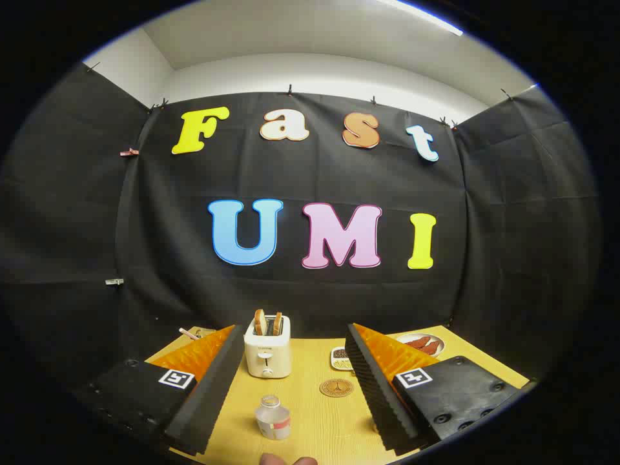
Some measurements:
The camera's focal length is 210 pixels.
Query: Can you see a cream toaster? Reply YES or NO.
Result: YES
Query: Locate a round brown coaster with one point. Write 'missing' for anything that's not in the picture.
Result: (336, 387)
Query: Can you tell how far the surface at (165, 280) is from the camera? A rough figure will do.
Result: 74 cm
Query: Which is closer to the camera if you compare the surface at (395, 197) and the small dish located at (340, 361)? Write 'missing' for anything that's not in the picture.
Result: the small dish located at (340, 361)
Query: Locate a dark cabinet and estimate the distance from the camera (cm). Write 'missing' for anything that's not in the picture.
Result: missing
